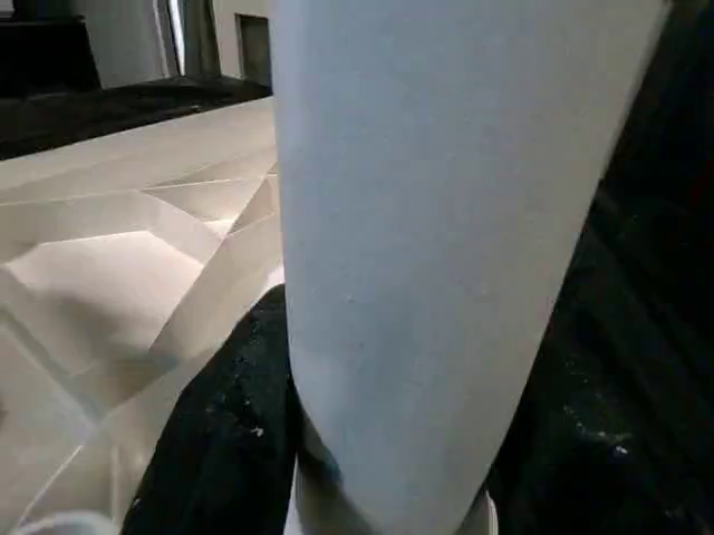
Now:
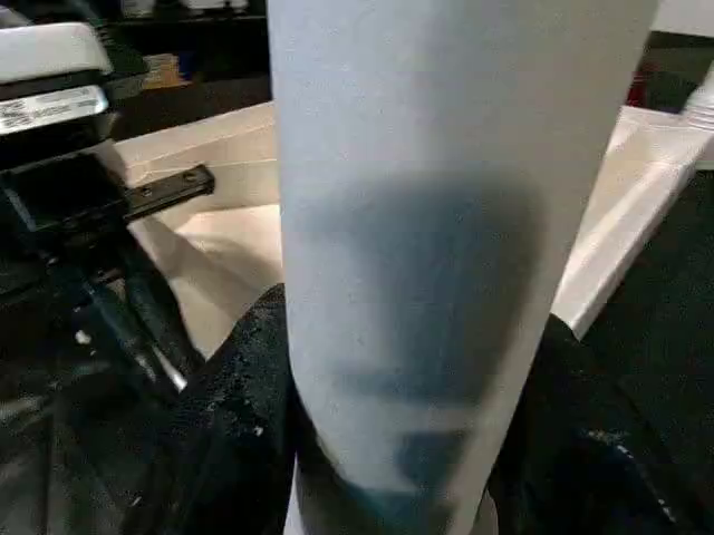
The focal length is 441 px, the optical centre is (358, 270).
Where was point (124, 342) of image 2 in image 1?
out of view
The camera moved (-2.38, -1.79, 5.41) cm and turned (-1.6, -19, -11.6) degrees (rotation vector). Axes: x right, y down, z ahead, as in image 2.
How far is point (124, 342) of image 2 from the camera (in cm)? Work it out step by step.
In image 1: out of view, so can't triangulate
Depth by eye: about 17.9 cm
